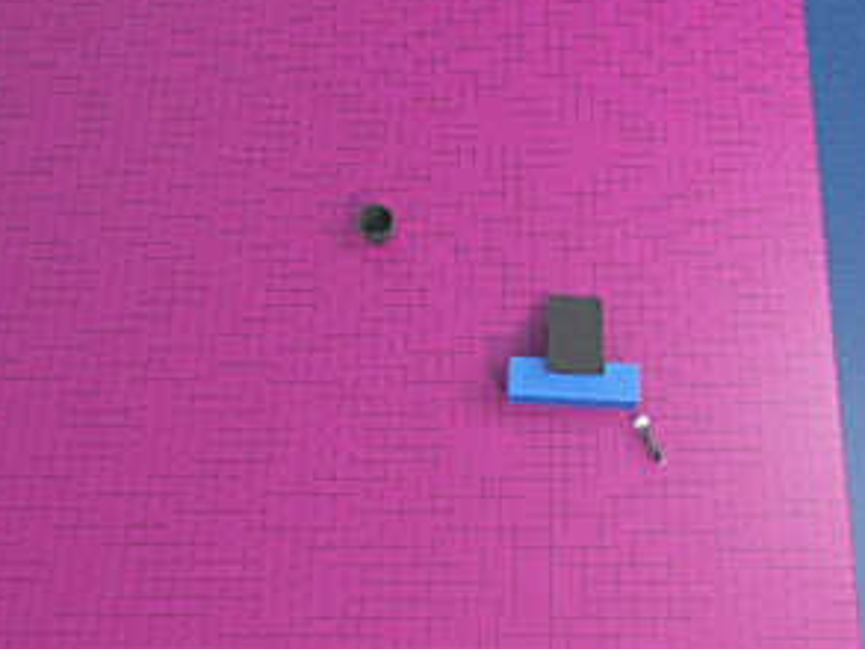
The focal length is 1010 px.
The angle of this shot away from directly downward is 18°.
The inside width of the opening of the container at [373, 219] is 2.7cm.
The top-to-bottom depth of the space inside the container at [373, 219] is 2.1cm.
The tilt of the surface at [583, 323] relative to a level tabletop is 27°.
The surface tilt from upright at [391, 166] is 90°.
